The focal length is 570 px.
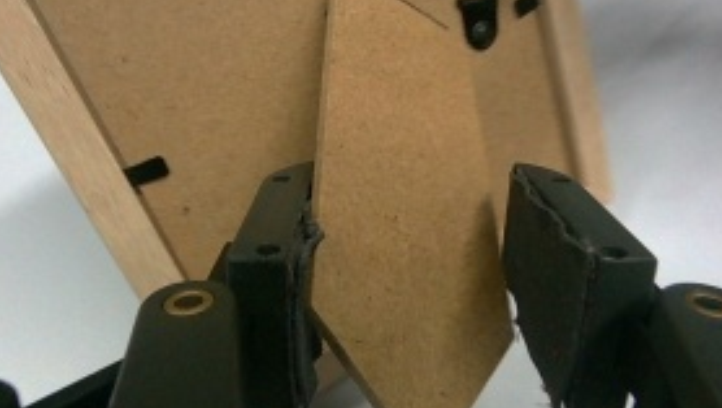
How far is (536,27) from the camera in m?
0.14

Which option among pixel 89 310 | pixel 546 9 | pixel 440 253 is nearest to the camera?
pixel 440 253

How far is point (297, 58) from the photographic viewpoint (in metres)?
0.11

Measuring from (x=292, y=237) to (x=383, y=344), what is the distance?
19mm

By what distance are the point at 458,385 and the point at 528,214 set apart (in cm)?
2.7

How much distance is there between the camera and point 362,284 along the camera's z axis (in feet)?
0.25

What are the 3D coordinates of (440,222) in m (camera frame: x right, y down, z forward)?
(0.013, 0.003, 0.090)

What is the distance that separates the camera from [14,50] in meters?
0.09

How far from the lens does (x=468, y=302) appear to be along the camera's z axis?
0.09 metres

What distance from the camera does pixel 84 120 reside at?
0.09 m

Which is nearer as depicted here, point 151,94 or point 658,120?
point 151,94

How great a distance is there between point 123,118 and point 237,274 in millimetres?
43

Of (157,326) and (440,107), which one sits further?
(440,107)

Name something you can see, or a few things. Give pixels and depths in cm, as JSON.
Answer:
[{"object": "fibreboard easel stand", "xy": [403, 232], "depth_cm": 8.5}]

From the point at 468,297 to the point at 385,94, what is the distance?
37 millimetres

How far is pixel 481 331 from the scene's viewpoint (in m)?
0.09

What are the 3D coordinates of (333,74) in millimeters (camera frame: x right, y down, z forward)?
(-4, -21, 92)

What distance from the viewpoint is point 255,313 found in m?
0.07
